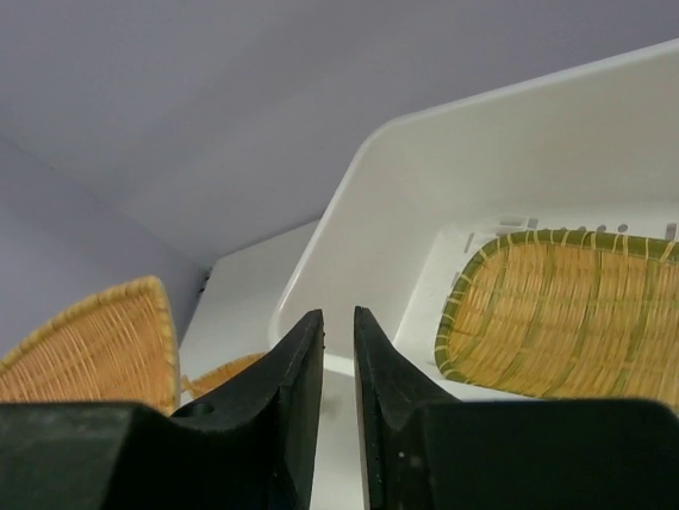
The spot at pixel column 80, row 0 lies at roughly 60.5 centimetres from the camera.
In this image, the depth of the spot at pixel column 279, row 323 is roughly 42.6 centimetres.
From the viewpoint of this photo, the spot at pixel column 676, row 63 is 31.6 centimetres away.
The spot at pixel column 667, row 336 lies at roughly 31.7 centimetres from the camera.
From the camera's viewpoint, the farther of the spot at pixel column 99, row 116 and the spot at pixel column 575, row 283 is the spot at pixel column 99, row 116.
The spot at pixel column 461, row 81 lies at roughly 57.8 centimetres from the camera.
